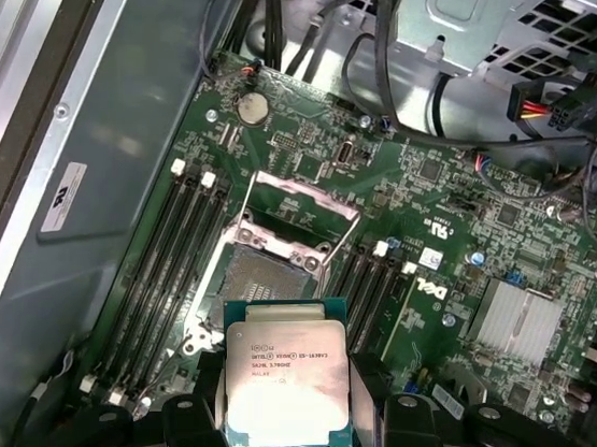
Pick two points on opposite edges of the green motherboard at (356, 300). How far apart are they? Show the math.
Physical span ≈ 29.9 cm
Opposite edges: (144, 212), (566, 387)
Span in pixels = √((566 - 144)² + (387 - 212)²) = 457 px
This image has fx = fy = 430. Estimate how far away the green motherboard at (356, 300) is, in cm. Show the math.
Distance from the camera = focal length × physical span / span in pixels = 430 × 29.9 / 457 = 28.1 cm
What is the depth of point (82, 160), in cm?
17.3
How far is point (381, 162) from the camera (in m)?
0.280
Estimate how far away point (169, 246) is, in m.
0.278
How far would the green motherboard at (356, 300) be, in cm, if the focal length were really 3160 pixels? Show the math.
Distance from the camera = focal length × physical span / span in pixels = 3160 × 29.9 / 457 = 206.7 cm
